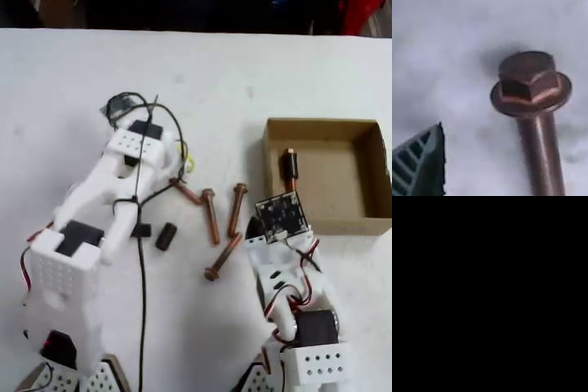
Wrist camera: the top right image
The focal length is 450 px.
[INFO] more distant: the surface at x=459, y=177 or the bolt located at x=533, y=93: the surface at x=459, y=177
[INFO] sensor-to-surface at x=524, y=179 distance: 14.8 centimetres
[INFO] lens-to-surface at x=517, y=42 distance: 12.7 centimetres
